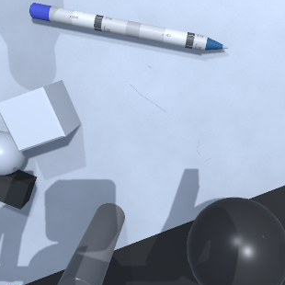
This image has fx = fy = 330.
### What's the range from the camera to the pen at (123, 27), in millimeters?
about 218 mm

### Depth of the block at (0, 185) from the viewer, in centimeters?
about 26.7 cm

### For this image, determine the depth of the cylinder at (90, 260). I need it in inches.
about 8.3 in

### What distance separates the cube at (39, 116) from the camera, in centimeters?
about 22.1 cm

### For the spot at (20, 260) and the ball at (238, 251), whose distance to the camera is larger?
the spot at (20, 260)

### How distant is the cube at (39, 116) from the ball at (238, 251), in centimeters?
about 15.2 cm

